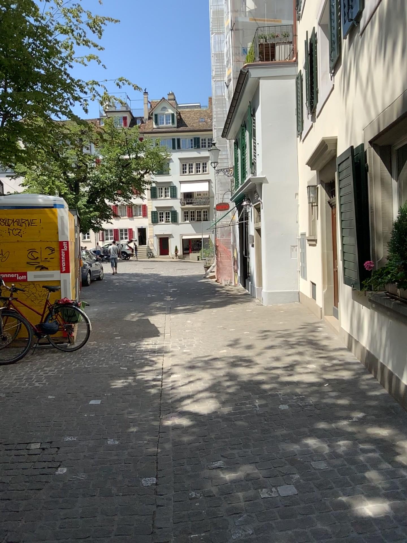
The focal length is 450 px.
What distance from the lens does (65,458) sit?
3.30m

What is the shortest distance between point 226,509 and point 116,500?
68 cm

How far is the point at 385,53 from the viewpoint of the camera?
379cm

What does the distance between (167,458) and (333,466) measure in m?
1.14

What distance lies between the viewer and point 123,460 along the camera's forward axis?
3254 millimetres

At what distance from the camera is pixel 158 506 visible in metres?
2.66

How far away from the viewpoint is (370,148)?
4.52m

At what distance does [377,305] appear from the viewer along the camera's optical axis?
4199 millimetres

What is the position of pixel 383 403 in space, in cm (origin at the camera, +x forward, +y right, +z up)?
(388, 154, -114)

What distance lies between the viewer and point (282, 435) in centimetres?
346

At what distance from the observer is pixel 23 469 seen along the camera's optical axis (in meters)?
3.14

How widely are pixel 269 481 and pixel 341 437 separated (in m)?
0.80

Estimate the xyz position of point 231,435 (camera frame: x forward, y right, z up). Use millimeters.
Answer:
(3547, 209, -1292)

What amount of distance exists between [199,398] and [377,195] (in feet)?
8.89

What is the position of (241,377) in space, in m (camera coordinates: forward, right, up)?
(4.96, 0.41, -1.18)

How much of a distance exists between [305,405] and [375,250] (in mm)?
1769

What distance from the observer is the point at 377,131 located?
4.07 m
